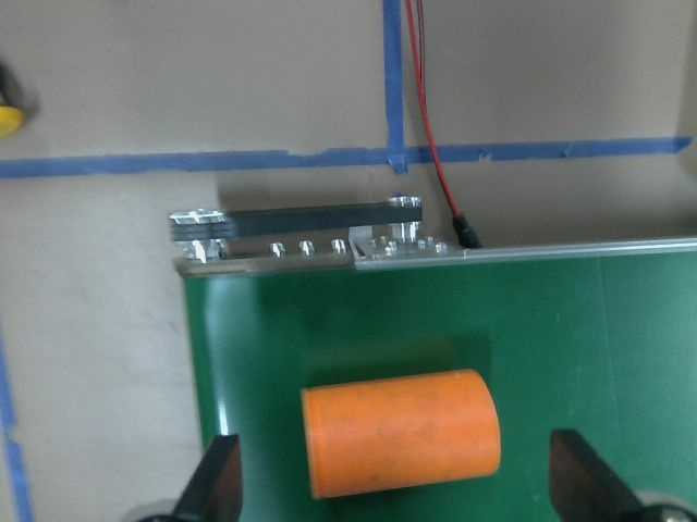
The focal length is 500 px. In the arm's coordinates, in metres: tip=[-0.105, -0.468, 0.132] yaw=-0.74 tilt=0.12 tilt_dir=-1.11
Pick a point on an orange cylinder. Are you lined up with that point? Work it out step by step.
Orange cylinder: at (388, 434)
Going straight down, the gripper lands at: (359, 357)
Gap right in the picture ≈ 0.009 m
Gap up in the picture ≈ -0.024 m
Picture right, in the arm's axes = (cos(yaw), sin(yaw)) = (cos(-0.74), sin(-0.74)) = (0.738, -0.674)
Picture up, in the arm's axes = (-sin(yaw), cos(yaw)) = (0.674, 0.738)
Move = gap right × picture right + gap up × picture up = 0.009 × (0.738, -0.674) + (-0.024) × (0.674, 0.738) = (-0.010, -0.024) m
Goal = tip + move = (-0.105, -0.468) + (-0.010, -0.024) = (-0.115, -0.492) m
Length of the move = √((-0.010)² + (-0.024)²) = 0.026 m
Lined up (within 0.02 m)? 0.026 ≥ 0.02, so no
